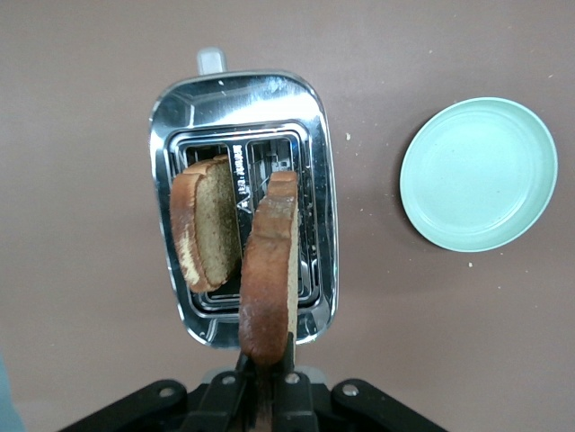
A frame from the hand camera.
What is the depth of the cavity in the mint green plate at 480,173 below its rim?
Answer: 2 cm.
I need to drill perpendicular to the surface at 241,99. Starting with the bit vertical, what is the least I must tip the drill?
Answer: 3 deg.
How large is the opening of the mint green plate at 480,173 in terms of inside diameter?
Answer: 19 cm.
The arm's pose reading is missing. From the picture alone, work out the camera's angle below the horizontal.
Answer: 77 deg.
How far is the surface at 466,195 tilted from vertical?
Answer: 89 deg.
